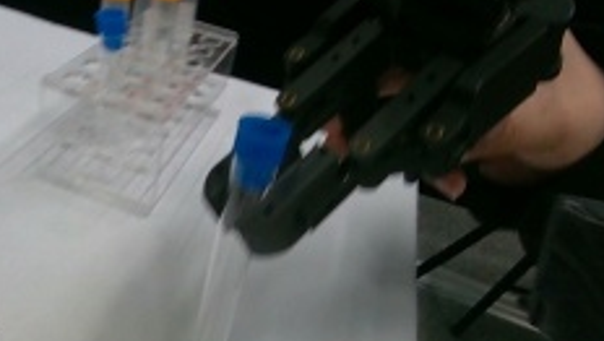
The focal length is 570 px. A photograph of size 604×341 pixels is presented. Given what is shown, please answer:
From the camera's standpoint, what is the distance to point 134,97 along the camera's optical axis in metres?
0.331

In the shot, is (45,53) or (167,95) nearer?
(167,95)

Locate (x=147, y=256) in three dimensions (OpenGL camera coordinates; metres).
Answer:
(-0.091, -0.050, -0.320)

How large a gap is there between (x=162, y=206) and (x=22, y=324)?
126 mm

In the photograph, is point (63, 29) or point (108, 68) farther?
point (63, 29)

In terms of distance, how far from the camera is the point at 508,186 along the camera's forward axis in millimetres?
284

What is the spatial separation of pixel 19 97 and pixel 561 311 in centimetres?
42.9

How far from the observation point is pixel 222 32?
44.4 centimetres

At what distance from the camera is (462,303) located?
137.7cm

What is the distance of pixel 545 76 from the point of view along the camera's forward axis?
0.209 meters

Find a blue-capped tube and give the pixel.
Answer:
(233, 243)

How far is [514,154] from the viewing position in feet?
0.816

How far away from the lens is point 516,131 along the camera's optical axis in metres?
0.227

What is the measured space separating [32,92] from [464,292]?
1195 mm

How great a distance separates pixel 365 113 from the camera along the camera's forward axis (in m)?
0.237

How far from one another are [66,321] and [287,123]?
16.5 centimetres

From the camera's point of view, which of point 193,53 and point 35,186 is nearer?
point 35,186

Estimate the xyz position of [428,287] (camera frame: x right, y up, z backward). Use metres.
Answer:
(0.288, -0.276, -1.385)
